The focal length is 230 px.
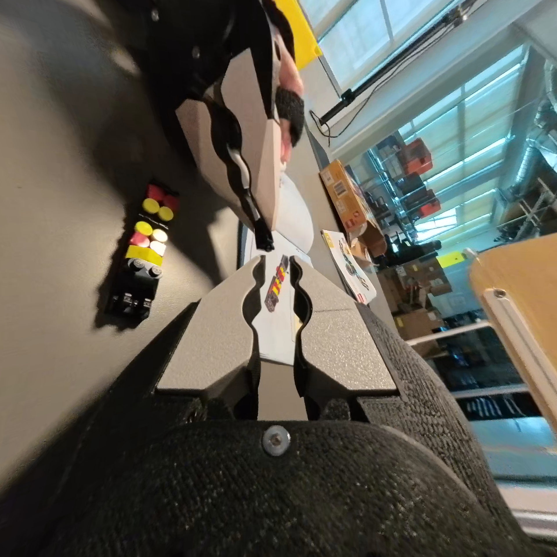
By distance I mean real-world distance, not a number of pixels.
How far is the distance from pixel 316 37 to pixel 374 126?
4.075 feet

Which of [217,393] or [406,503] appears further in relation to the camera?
[217,393]

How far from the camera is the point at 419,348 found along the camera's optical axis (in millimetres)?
2399

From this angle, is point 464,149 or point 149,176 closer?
point 149,176

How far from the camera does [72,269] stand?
0.097m

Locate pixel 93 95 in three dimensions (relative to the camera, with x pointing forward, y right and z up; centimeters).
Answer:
(13.7, -10.8, 10.8)

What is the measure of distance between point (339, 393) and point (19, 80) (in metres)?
0.190

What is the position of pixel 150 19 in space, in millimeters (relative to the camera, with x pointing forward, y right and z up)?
(150, -82, 166)

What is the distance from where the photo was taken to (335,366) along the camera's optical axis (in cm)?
7.0

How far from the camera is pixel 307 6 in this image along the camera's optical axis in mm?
2220

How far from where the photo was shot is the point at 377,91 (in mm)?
2954

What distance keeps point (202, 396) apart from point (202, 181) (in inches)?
6.63

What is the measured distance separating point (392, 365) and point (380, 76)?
974mm

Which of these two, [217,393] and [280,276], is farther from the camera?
[280,276]

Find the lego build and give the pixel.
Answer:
(144, 250)

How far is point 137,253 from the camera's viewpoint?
11.0 centimetres

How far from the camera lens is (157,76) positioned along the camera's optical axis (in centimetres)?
15.9

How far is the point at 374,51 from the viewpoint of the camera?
106.03 inches
